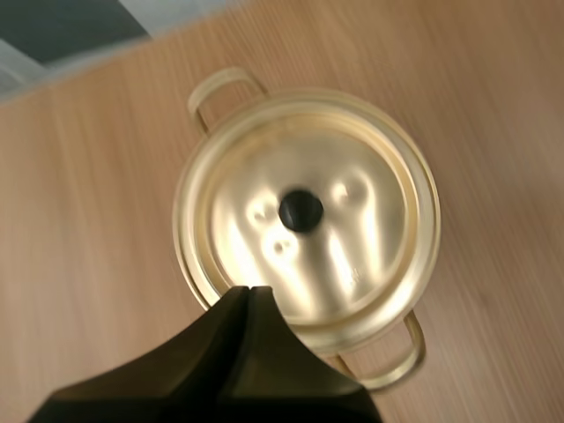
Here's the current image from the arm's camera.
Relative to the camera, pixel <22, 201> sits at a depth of 13.6 in.
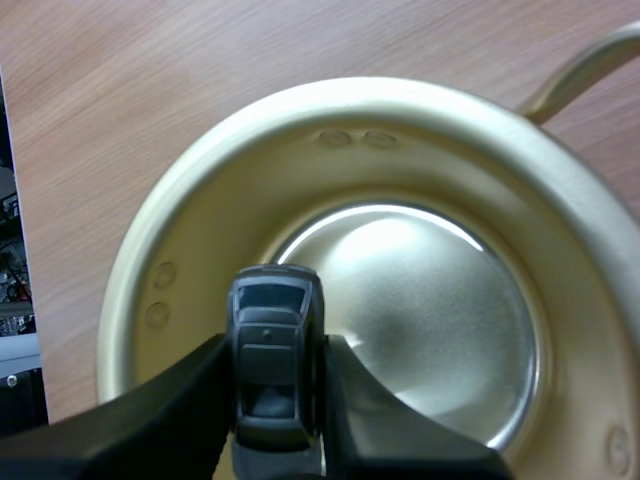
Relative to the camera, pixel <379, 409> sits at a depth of 2.7 in.
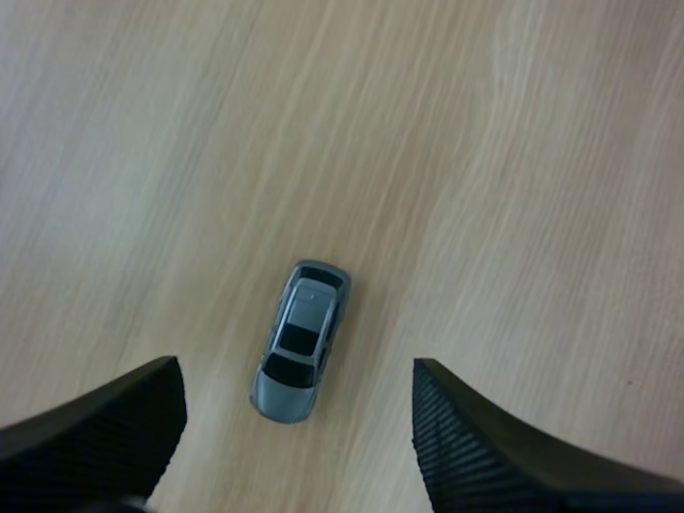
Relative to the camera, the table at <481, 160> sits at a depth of 7.6 in.
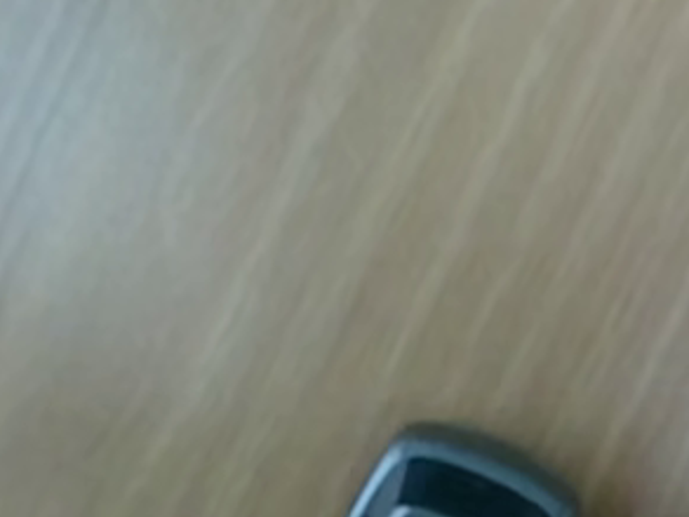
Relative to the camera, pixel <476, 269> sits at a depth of 4.8 in.
